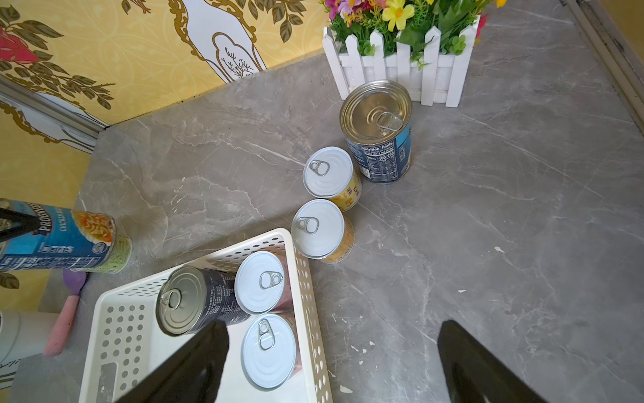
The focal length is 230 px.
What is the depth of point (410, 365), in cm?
27.6
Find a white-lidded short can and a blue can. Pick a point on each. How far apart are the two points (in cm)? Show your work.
White-lidded short can: pixel (323, 234), depth ≈ 29.8 cm
Blue can: pixel (376, 108), depth ≈ 27.8 cm
Gap in the image plane ≈ 16.1 cm
Depth gap = 29.8 − 27.8 = 2.0 cm
Distance = √(gap in the image plane² + depth gap²) = √(16.1² + 2.0²) = 16.2 cm
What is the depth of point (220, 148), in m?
0.497
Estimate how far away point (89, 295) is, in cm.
47.4
